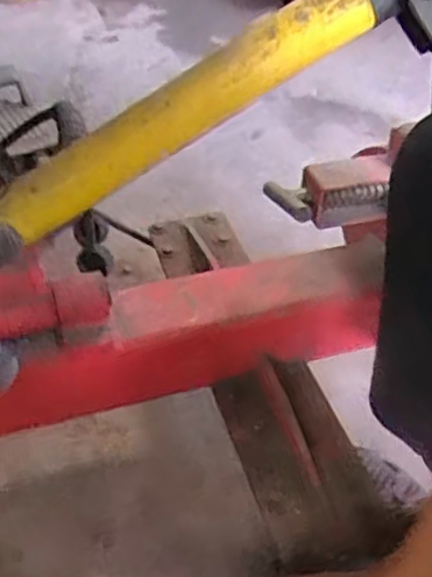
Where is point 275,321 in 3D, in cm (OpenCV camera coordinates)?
(6.4, 3.5, 73.9)

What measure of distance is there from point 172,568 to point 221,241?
432 millimetres

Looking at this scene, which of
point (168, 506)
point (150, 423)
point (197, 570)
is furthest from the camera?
point (150, 423)

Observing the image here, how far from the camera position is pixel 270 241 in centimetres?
110.2

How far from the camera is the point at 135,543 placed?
75.0 centimetres

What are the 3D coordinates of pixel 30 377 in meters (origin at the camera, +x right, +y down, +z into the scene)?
(-0.180, 0.087, 0.684)

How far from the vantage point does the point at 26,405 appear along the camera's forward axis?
27.78 inches

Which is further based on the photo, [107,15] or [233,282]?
[107,15]

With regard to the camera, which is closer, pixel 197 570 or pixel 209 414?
pixel 197 570

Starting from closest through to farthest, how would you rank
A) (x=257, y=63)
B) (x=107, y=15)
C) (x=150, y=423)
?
(x=257, y=63) < (x=150, y=423) < (x=107, y=15)

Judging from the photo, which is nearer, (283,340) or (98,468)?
(283,340)

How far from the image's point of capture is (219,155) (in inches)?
52.89

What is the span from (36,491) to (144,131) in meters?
0.450

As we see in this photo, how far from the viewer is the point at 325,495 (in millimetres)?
662

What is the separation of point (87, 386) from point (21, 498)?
0.636 feet

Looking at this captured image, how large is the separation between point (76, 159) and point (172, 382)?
0.259 meters

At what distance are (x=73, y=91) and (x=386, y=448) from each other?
1.050m

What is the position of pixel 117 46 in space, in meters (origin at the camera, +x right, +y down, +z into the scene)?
(-0.252, -0.619, 1.808)

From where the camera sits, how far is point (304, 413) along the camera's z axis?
738mm

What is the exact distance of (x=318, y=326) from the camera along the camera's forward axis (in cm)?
76.0

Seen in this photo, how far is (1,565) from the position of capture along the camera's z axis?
0.726 m

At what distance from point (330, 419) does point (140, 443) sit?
9.99 inches

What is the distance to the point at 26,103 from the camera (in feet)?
4.151
